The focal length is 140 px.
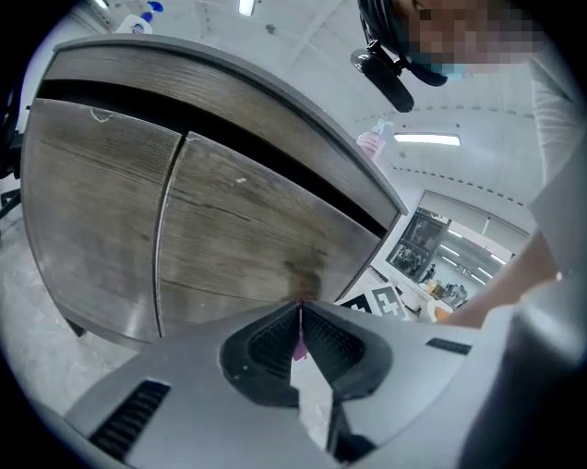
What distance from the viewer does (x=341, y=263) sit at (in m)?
0.26

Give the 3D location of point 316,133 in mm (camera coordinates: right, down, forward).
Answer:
(26, -118, 140)

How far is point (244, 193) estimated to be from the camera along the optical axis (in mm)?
151

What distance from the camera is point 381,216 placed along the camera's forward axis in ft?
0.79

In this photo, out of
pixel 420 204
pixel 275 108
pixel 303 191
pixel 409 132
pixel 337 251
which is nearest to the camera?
pixel 275 108

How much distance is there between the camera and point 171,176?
11.4 centimetres

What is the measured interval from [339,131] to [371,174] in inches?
3.43

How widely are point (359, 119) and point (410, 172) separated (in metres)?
2.05

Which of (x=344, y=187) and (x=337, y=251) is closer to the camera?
(x=344, y=187)

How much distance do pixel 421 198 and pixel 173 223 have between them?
14.486 feet

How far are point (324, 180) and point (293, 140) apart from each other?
6.3 cm

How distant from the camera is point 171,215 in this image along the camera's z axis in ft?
0.43

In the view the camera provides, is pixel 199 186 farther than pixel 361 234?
No

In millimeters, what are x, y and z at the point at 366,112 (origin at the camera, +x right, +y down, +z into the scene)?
(1446, -2438, 2036)

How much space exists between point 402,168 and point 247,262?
4.71 m

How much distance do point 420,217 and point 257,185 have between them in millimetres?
4179

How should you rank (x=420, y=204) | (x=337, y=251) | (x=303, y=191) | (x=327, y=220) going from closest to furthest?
(x=303, y=191) → (x=327, y=220) → (x=337, y=251) → (x=420, y=204)

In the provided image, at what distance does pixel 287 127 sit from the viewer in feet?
0.42

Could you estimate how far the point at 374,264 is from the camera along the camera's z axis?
3.39 metres

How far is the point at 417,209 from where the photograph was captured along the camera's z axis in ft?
9.34

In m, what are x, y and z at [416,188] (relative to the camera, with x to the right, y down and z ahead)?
(3.209, -1.197, 2.826)

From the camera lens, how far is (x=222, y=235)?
0.534 feet

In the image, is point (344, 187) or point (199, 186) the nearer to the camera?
point (199, 186)
